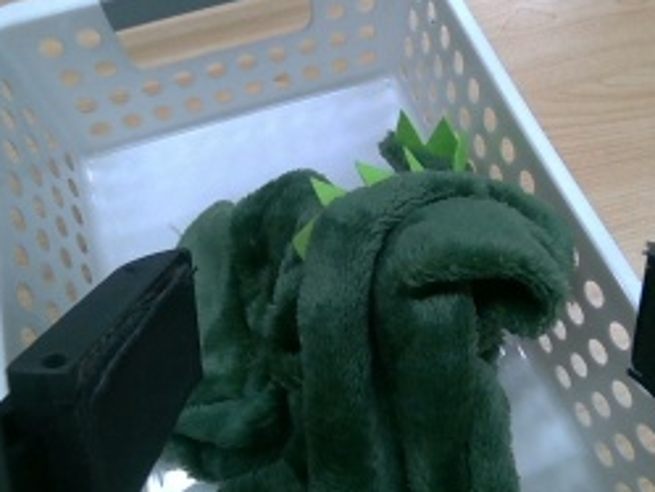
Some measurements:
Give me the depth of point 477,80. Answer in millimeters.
199 millimeters from the camera.
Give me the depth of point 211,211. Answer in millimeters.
223 millimeters from the camera.
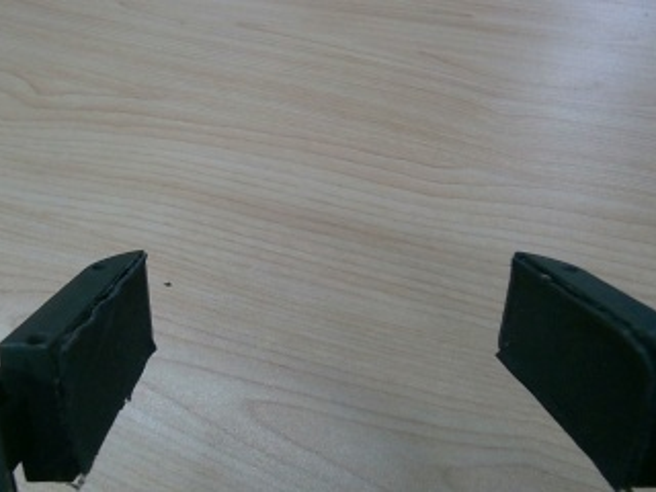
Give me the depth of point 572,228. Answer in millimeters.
185 millimeters from the camera.
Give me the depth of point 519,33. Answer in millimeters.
283 millimeters from the camera.
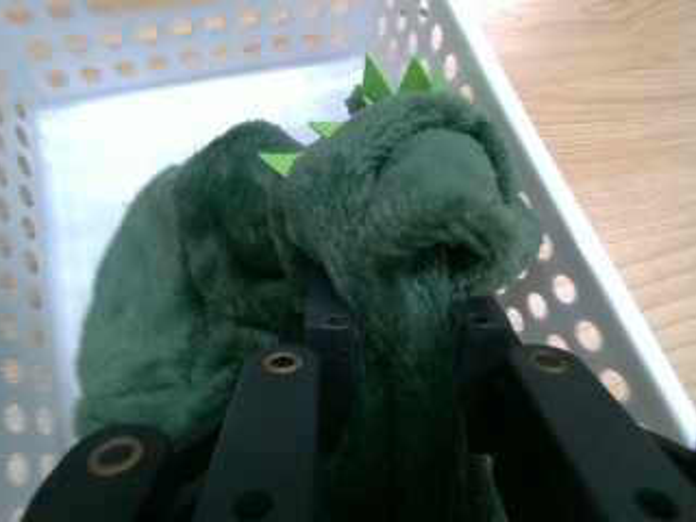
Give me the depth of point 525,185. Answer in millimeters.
137 millimeters from the camera.
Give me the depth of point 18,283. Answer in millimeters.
155 millimeters from the camera.
